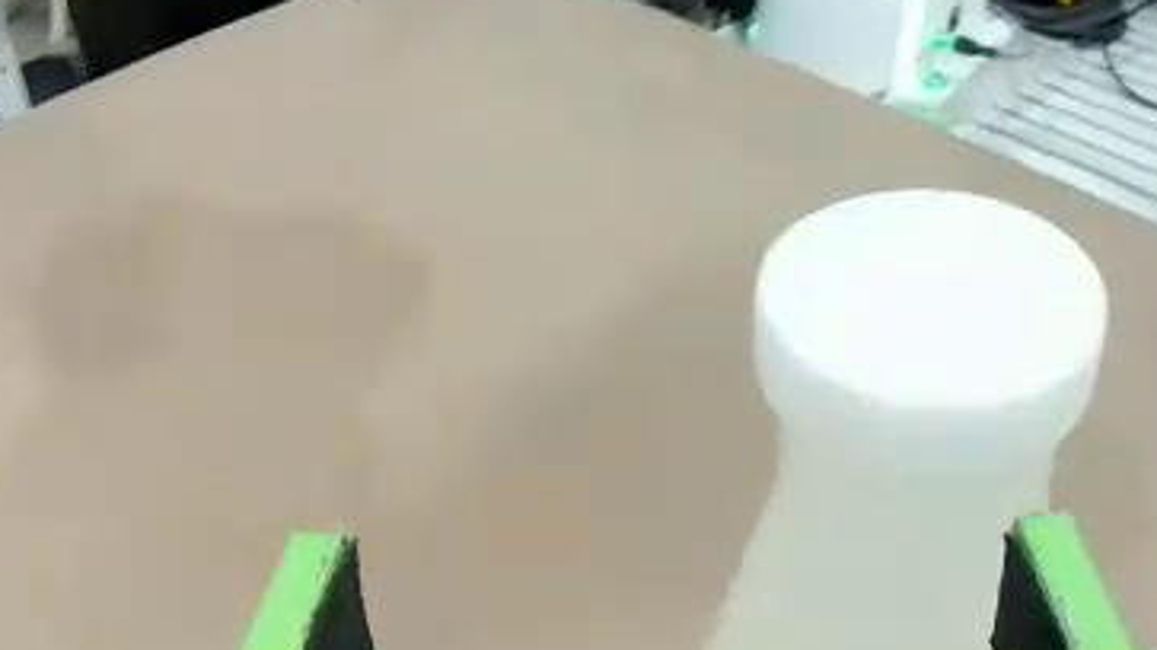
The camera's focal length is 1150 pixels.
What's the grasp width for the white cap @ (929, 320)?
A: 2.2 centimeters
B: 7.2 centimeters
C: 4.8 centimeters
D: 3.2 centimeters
C
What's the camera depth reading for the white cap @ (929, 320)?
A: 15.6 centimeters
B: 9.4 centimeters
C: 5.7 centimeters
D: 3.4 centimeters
A
